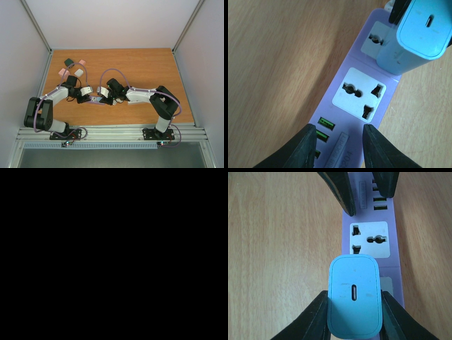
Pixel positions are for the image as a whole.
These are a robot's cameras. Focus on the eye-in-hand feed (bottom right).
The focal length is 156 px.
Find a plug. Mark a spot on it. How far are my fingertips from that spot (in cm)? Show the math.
Where the fingertips would meet: at (354, 299), depth ≈ 9.5 cm
Plug: at (354, 296), depth ≈ 8.2 cm
Forward = object depth - fingertip depth = 8.2 - 9.5 = -1.3 cm
Right of the fingertips ≈ 0.0 cm
Down from the fingertips ≈ -0.6 cm
Distance = √(forward² + right² + down²) = √((-1.3)² + 0.0² + (-0.6)²) = 1.4 cm
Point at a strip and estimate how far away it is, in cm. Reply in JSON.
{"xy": [394, 249], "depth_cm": 13.2}
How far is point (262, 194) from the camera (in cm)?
20.6
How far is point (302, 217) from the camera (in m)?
0.187
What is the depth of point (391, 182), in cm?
12.4
